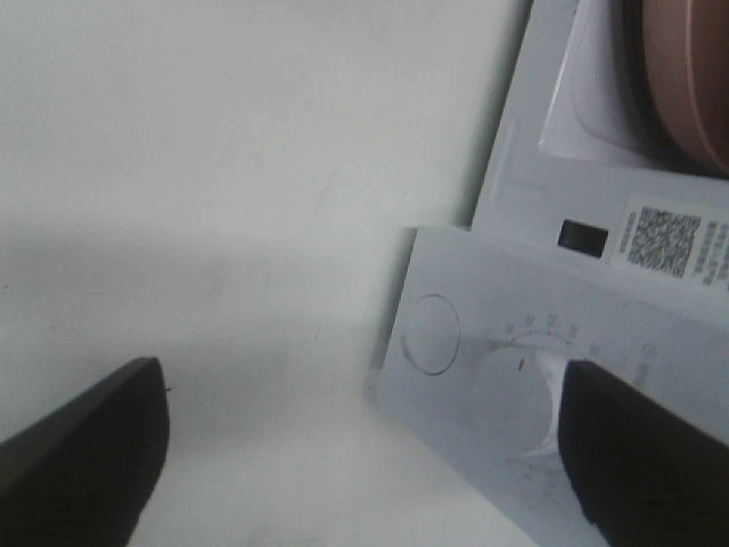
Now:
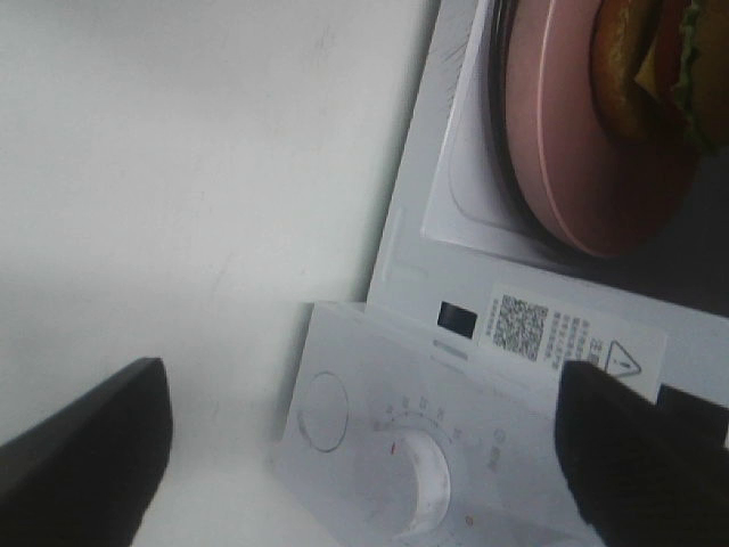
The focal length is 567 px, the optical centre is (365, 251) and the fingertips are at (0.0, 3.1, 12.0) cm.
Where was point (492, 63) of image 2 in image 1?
out of view
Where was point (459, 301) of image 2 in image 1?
[586, 218]
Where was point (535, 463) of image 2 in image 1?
[694, 377]
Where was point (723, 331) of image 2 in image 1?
out of view
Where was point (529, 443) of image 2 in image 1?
[686, 358]
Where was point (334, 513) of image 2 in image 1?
[445, 436]
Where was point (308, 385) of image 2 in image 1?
[412, 310]
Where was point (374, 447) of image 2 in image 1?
[496, 365]
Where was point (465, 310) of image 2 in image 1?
[593, 227]
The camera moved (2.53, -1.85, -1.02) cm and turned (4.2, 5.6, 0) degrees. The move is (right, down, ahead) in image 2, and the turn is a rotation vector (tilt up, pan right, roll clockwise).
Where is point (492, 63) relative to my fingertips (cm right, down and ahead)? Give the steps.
Match in image 1: out of view, so can't triangulate
Depth ≈ 28.3 cm
Right of the camera = (x - centre x) × depth / focal length = (492 - 365) × 28.3 / 567 = 6.3 cm
Down from the camera = (y - centre y) × depth / focal length = (63 - 251) × 28.3 / 567 = -9.4 cm
From the fingertips = (right, down, depth) - fingertips = (6.3, -9.4, 28.3) - (0.0, 3.1, 12.0) = (6.3, -12.5, 16.3) cm
Would the fingertips close on that exact spot? no
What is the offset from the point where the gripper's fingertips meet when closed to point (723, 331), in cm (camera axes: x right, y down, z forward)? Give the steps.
Match in image 1: out of view, so can't triangulate
Depth ≈ 15.8 cm
Right of the camera = (x - centre x) × depth / focal length = (723 - 365) × 15.8 / 567 = 10.0 cm
Down from the camera = (y - centre y) × depth / focal length = (331 - 251) × 15.8 / 567 = 2.2 cm
From the fingertips = (right, down, depth) - fingertips = (10.0, 2.2, 15.8) - (0.0, 3.1, 12.0) = (10.0, -0.9, 3.8) cm
Would the fingertips close on that exact spot? no
